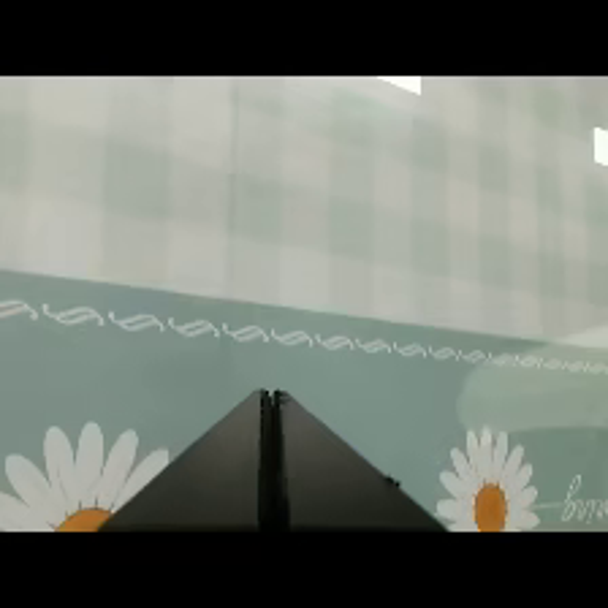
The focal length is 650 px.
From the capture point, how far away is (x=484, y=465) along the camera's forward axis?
0.500 m

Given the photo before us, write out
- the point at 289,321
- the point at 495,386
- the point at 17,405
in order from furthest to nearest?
1. the point at 495,386
2. the point at 289,321
3. the point at 17,405

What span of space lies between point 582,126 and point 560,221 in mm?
112

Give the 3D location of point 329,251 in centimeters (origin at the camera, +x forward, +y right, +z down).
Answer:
(43.8, 3.1, -4.3)

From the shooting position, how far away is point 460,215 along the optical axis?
1.700 feet

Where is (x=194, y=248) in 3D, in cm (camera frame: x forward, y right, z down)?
(38.0, -5.2, -3.9)

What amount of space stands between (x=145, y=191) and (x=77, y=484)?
0.162 meters

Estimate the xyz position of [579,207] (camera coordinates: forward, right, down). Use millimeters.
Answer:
(617, 281, -101)

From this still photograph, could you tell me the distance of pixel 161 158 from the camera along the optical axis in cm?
37.4

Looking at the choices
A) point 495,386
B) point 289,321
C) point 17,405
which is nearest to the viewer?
point 17,405

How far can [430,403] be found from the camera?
1.559ft

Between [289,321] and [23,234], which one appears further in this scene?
[289,321]

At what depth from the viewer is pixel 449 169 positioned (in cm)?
51.7

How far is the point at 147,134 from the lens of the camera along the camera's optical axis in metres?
0.371

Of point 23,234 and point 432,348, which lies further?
point 432,348

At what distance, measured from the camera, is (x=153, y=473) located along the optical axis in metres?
0.350

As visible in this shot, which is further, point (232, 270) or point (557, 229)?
point (557, 229)

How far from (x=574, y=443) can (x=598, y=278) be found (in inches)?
6.46

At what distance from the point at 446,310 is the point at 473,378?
58mm

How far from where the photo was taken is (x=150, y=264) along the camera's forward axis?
36.4 cm

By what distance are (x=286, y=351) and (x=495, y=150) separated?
0.281 metres

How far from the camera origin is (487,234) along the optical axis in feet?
1.754

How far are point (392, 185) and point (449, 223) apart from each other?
6.3 cm
